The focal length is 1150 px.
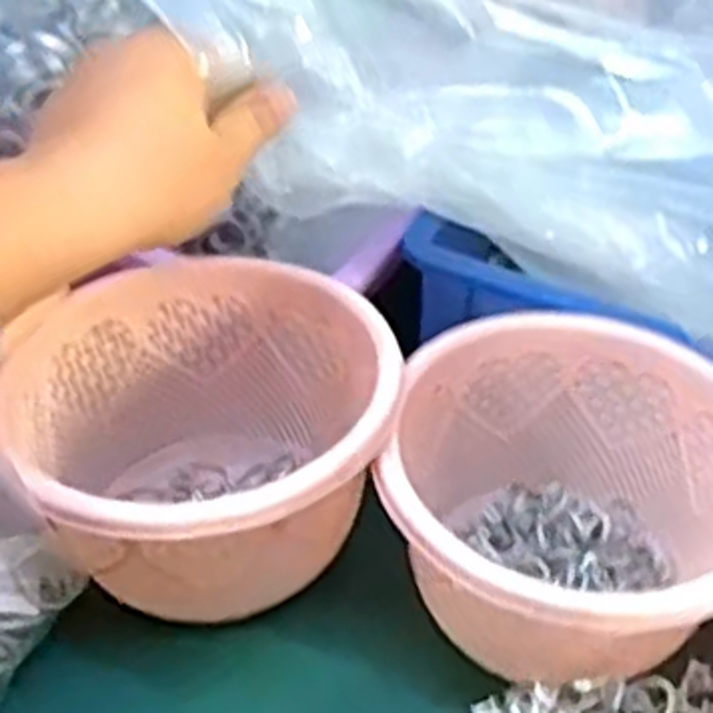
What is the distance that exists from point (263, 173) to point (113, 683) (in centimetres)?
20.2

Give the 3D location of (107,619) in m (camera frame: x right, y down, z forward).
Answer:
(-0.093, 0.099, 0.439)

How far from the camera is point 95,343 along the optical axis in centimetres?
48.0

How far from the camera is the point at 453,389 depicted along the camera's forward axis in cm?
46.3

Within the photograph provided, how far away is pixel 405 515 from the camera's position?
0.396 meters

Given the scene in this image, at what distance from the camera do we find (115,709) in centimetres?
41.8

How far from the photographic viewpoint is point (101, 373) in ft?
1.598

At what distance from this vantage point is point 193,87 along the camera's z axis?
409mm

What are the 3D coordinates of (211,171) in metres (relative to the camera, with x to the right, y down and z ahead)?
(-0.050, -0.065, 0.410)

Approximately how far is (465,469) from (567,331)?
7.5cm

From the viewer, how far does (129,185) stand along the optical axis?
384 millimetres

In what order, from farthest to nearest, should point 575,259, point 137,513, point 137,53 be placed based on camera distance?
1. point 575,259
2. point 137,53
3. point 137,513

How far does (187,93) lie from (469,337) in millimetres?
141

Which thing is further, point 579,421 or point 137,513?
point 579,421

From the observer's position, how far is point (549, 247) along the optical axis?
0.456 meters

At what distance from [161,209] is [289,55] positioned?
89 millimetres

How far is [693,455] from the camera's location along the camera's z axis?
456 millimetres

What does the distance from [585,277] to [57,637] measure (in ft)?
0.811

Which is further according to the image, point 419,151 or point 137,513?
point 419,151

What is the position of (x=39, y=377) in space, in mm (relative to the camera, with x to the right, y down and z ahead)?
(-121, 8, 451)

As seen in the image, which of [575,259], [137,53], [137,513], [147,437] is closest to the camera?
[137,513]

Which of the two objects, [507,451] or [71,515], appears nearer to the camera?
[71,515]

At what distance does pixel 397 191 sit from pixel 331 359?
76mm
